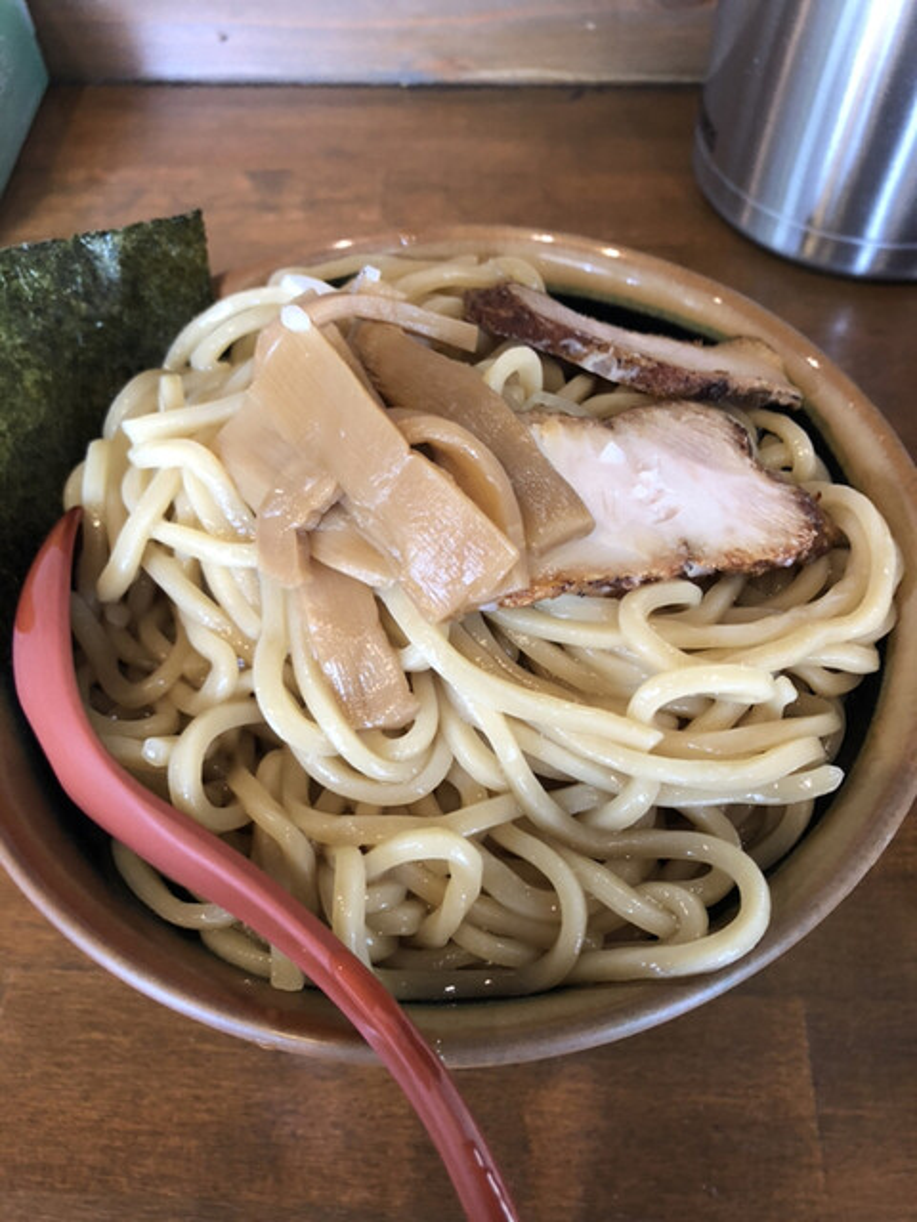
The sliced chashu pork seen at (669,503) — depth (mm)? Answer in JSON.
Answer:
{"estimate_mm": 285}
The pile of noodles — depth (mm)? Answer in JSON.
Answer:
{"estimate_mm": 265}
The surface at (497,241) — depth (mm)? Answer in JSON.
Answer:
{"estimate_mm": 341}
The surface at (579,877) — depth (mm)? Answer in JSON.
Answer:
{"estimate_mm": 262}
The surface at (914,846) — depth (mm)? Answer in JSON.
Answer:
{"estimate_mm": 290}
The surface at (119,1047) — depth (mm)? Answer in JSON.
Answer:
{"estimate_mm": 264}
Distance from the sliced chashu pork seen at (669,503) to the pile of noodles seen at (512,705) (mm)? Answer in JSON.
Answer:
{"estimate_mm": 59}
